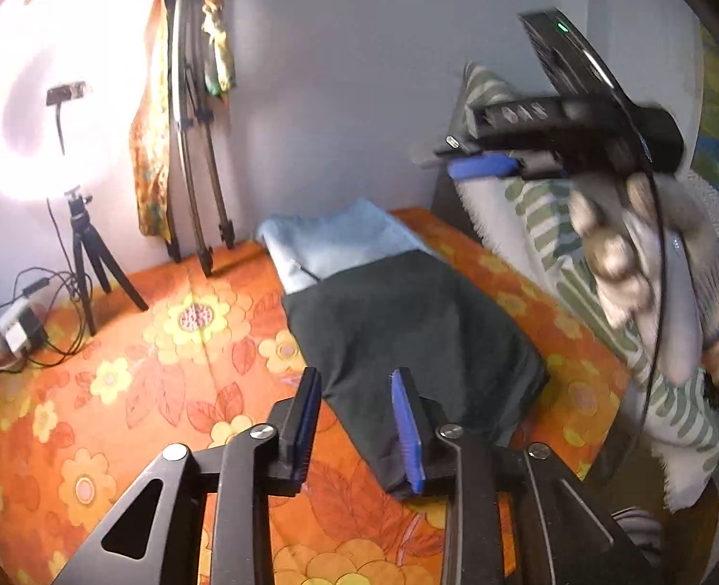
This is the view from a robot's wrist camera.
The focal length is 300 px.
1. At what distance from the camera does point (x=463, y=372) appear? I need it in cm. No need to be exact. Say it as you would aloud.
Twenty-eight centimetres
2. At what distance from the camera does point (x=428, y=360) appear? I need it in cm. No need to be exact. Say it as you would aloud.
Twenty-nine centimetres
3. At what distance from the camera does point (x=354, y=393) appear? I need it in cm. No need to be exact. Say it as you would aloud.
Twenty-seven centimetres
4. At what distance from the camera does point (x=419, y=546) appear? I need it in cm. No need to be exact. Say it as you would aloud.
Seventeen centimetres
